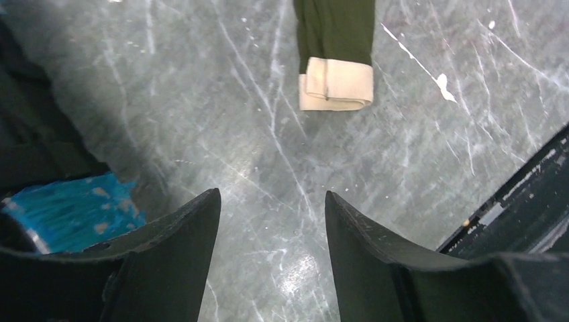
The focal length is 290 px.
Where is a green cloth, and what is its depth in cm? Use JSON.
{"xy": [337, 21], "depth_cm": 28.8}
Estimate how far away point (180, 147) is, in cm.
30.8
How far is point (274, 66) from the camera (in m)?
0.305
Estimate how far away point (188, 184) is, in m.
0.309
